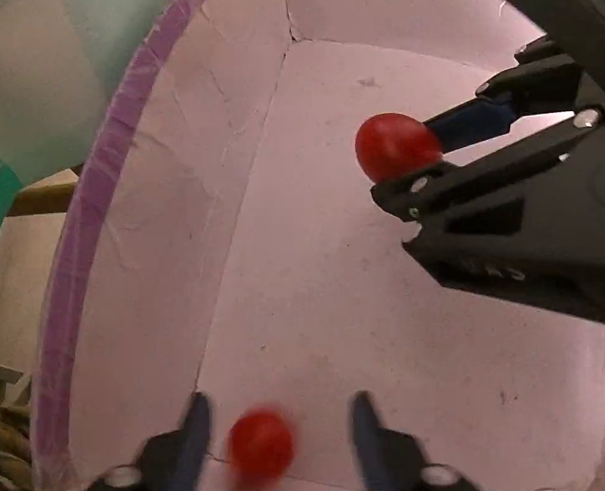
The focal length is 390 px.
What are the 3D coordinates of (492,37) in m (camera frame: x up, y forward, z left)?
(0.152, 0.221, -0.133)

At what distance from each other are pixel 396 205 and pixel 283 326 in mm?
106

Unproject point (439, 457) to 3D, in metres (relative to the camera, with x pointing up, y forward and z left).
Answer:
(-0.105, 0.167, -0.072)

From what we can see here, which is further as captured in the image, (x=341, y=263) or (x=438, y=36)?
(x=438, y=36)

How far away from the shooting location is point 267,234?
207 millimetres

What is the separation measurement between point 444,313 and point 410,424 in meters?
0.060

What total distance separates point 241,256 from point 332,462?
0.116 m

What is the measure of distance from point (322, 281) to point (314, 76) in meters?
0.138

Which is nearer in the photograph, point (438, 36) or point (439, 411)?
point (439, 411)

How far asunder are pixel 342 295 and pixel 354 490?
9.9cm

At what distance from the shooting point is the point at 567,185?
0.046m

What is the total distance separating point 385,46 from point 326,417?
0.800ft

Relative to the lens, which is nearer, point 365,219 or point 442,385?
point 442,385

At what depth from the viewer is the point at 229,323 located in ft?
0.632

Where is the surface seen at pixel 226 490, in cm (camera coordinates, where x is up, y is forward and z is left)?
(-11.9, 16.0, 3.7)

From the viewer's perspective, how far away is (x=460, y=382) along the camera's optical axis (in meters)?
0.181

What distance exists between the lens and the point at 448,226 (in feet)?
0.247

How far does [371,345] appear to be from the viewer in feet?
0.612

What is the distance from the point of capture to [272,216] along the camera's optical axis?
0.210 m

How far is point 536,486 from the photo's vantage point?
0.502 feet

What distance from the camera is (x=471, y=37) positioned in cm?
22.6
